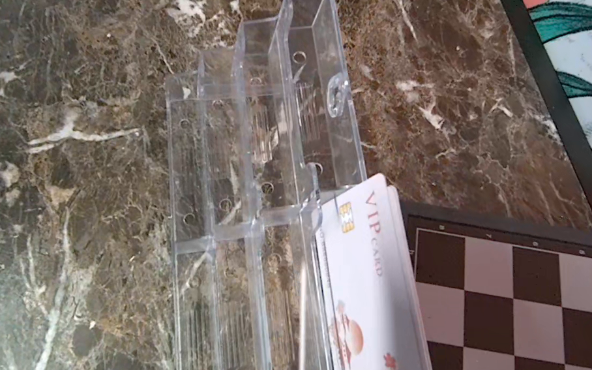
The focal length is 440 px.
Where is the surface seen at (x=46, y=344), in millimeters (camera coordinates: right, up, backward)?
(-143, -85, -254)

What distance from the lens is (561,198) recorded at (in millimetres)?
299

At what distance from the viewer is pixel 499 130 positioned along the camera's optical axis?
310 mm

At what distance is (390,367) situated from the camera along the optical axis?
169mm

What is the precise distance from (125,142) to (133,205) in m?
0.041

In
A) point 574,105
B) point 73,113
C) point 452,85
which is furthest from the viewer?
point 574,105

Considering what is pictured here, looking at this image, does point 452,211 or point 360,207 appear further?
point 452,211

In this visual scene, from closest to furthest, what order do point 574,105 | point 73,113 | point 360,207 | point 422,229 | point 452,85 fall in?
point 360,207 → point 422,229 → point 73,113 → point 452,85 → point 574,105

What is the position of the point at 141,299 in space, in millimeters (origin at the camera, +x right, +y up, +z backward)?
(-92, -64, -264)

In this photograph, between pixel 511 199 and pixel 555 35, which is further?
pixel 555 35

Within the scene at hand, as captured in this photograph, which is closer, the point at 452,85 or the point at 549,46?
the point at 452,85

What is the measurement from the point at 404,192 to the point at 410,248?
5.6 cm

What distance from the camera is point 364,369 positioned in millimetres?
179

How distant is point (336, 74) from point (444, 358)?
14.7cm

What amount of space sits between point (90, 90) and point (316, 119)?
17.4 centimetres

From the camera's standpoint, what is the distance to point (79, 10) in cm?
31.7

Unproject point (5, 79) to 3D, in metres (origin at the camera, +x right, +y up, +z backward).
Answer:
(-0.198, 0.068, -0.298)

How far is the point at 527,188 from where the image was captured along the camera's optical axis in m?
0.299

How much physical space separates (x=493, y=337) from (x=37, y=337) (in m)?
0.254

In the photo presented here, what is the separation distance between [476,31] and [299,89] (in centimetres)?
18.5

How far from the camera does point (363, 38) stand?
325 millimetres

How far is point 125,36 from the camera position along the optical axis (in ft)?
1.026

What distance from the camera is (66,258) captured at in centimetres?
26.8
